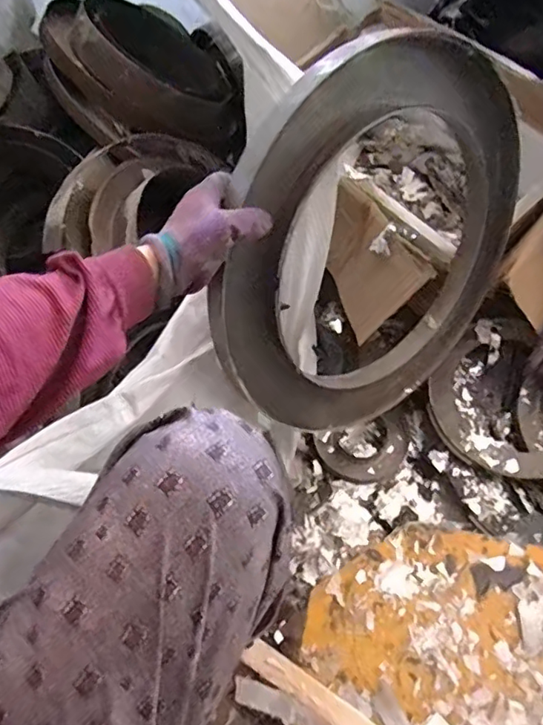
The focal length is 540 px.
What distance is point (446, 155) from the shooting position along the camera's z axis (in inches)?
38.93

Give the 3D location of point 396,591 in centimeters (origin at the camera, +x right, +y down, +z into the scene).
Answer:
(12.0, 21.9, 51.8)

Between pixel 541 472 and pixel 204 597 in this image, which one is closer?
pixel 204 597

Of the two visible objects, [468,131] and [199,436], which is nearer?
[199,436]

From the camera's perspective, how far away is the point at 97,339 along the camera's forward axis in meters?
0.379

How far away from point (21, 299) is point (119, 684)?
244 millimetres

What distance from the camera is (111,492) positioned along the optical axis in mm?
334

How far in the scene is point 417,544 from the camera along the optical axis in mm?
534

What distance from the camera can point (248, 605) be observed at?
0.365m

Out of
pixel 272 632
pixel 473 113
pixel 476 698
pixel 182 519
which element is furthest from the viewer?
pixel 272 632

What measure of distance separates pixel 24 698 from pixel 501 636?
1.320ft

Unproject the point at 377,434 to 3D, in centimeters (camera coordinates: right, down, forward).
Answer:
(17.0, 11.4, 86.5)

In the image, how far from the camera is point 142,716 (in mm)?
320

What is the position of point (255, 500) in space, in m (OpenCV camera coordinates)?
(-0.010, 0.085, 0.334)

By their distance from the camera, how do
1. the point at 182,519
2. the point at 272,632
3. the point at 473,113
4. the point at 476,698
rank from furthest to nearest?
the point at 272,632 → the point at 473,113 → the point at 476,698 → the point at 182,519

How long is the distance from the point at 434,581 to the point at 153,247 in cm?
40.1

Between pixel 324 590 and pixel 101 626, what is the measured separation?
26.9 centimetres

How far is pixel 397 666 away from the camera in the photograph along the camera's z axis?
493mm

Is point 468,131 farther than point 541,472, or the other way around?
point 541,472

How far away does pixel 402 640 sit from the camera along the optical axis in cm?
50.0

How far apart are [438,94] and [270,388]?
0.385 meters

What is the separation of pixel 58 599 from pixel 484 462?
620 mm

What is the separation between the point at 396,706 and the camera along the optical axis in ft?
1.576
